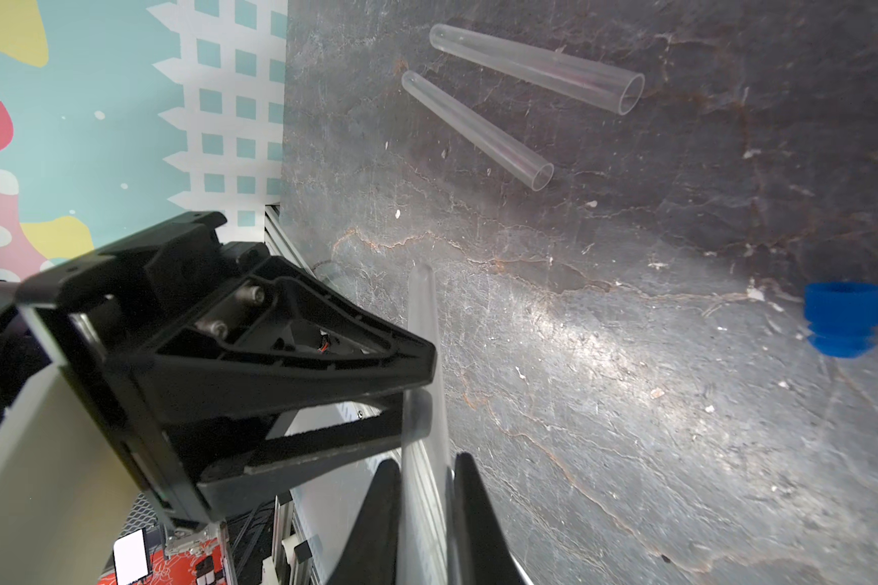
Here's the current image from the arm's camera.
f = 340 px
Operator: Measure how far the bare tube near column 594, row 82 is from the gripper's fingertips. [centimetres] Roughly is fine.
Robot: 18
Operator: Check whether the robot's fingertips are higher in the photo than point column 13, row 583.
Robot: yes
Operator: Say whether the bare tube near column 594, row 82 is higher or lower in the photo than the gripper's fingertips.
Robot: higher
